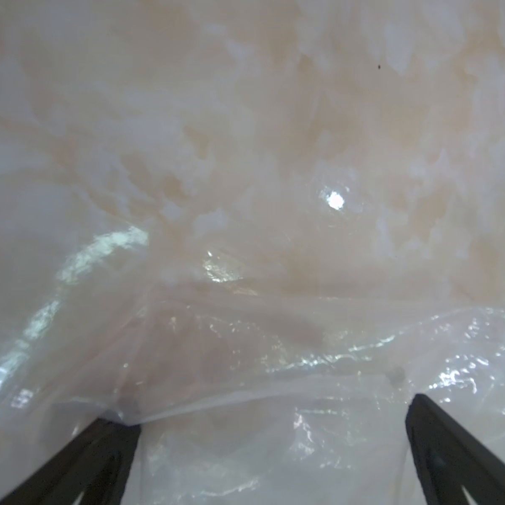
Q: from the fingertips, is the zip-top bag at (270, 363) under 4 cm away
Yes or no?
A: Yes.
